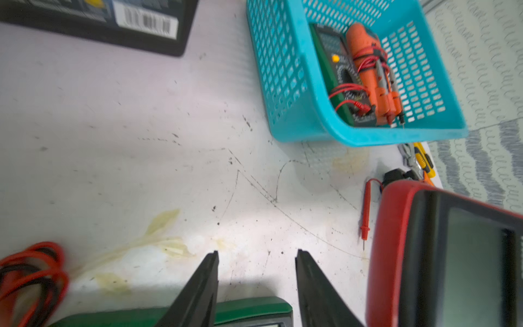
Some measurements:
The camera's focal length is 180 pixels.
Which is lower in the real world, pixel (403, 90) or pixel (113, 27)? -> pixel (113, 27)
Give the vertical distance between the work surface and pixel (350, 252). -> about 0.0 cm
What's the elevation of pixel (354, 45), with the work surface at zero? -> about 3.4 cm
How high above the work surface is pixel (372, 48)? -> about 5.2 cm
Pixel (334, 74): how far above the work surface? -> about 3.2 cm
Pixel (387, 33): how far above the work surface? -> about 5.7 cm
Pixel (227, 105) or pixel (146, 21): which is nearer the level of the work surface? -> pixel (227, 105)
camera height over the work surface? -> about 17.5 cm
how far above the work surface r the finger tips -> about 8.3 cm
